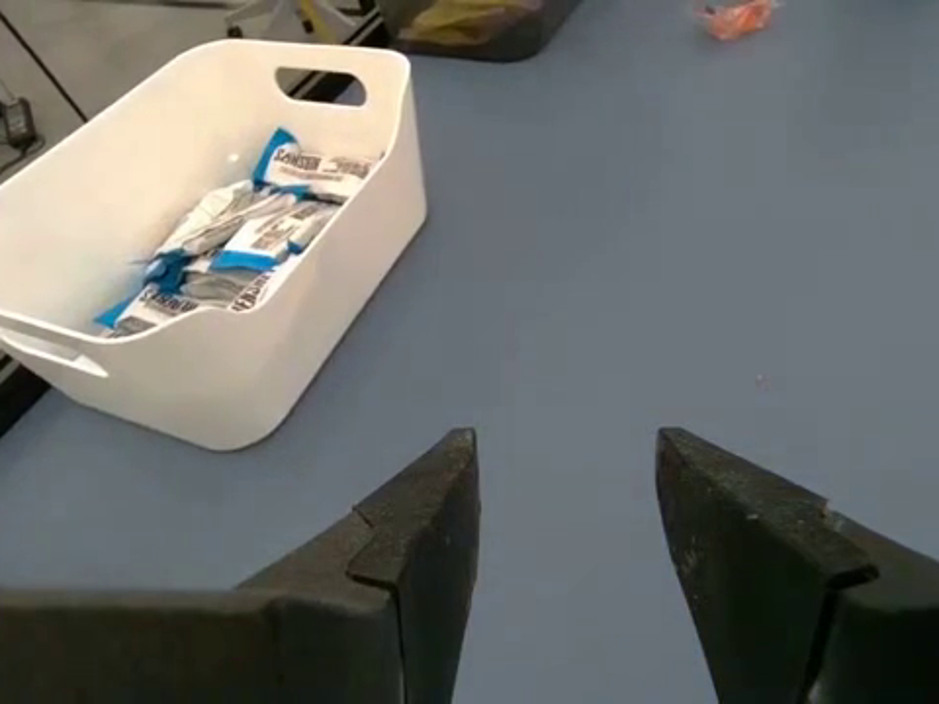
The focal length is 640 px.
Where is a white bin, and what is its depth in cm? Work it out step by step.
Position in the image: (24, 264)
Edges: (89, 123), (357, 313)
Size in the image = √((357 - 89)² + (313 - 123)²) = 329 px
Real size ≈ 15.2 cm
Depth = focal length × real size / size in the image = 640 × 15.2 / 329 = 29.6 cm
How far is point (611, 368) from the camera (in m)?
0.272
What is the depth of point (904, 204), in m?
0.315
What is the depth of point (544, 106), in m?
0.410
